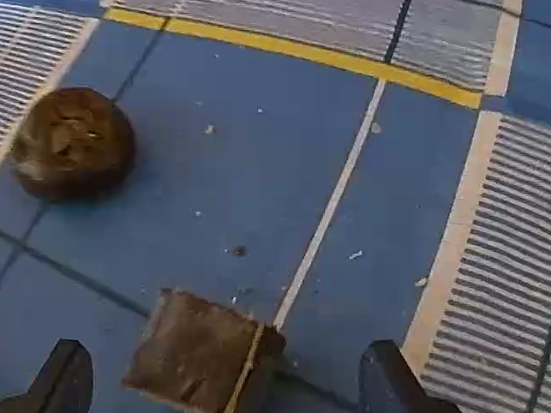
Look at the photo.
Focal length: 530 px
If the image were flipped so that left becomes right, which side of the dark brown cut chunk would the dark round fruit near column 73, row 142 be on, right or left?
(a) right (b) left
=> a
If the image were spun a whole turn in its own plane, would the dark round fruit near column 73, row 142 lie to the left or right of the dark brown cut chunk?
(a) left (b) right
=> a
With two side-by-side cameras at this spot, which would have the smaller pixel offset between views: the dark brown cut chunk or the dark round fruit near column 73, row 142?
(a) the dark round fruit (b) the dark brown cut chunk
=> a
